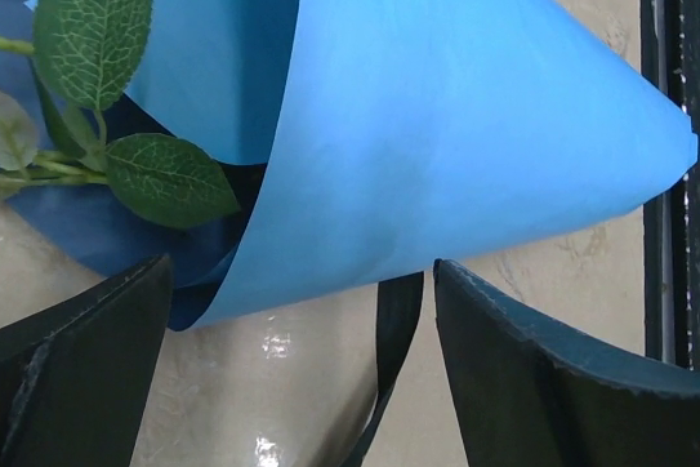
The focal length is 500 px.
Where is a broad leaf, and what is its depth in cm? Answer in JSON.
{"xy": [170, 183], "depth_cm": 14.9}
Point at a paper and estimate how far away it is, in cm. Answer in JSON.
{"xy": [344, 40], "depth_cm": 12.4}
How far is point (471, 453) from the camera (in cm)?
11.4
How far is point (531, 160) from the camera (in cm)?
18.0
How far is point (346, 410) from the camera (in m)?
0.24
